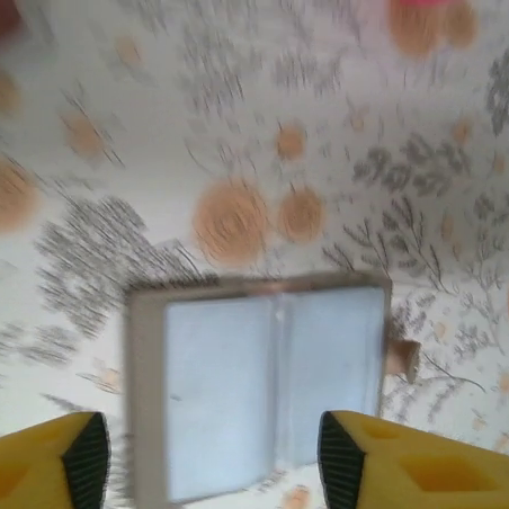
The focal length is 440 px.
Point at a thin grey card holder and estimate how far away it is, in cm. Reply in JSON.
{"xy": [238, 365], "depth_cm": 21.5}
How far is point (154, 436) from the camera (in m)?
0.20
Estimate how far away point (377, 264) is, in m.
0.26
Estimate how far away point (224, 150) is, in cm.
21.0
